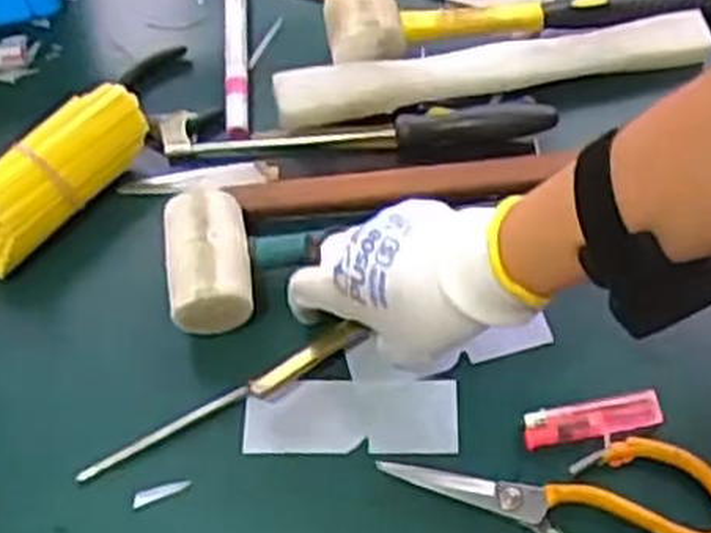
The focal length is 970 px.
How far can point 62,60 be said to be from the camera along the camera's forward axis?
70.3 cm

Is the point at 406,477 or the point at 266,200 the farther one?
the point at 266,200

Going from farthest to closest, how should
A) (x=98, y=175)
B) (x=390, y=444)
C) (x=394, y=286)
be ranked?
(x=98, y=175) > (x=390, y=444) > (x=394, y=286)

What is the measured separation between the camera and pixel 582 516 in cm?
50.7

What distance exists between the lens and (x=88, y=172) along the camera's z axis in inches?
23.84

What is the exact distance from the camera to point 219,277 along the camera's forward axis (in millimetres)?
546

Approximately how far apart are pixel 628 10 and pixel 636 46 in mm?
29

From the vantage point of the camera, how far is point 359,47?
0.643 m

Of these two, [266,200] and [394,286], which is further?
[266,200]

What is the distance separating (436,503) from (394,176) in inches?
8.25

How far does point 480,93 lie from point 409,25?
66mm

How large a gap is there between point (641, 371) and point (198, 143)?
317 millimetres

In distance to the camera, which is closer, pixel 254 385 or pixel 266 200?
pixel 254 385

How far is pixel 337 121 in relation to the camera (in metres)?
0.637

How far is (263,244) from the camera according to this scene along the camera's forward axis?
0.580 m

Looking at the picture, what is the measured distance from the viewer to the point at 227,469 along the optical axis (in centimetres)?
53.5

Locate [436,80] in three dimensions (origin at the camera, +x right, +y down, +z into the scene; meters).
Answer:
(0.054, -0.123, 0.642)

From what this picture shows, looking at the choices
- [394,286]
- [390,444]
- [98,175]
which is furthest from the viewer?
[98,175]

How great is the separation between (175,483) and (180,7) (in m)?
0.364

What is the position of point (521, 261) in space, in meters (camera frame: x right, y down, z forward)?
(0.077, -0.002, 0.444)

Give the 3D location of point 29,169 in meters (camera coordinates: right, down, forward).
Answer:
(-0.194, -0.058, 0.588)

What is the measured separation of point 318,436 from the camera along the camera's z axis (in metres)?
0.545

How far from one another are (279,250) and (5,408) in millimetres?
183
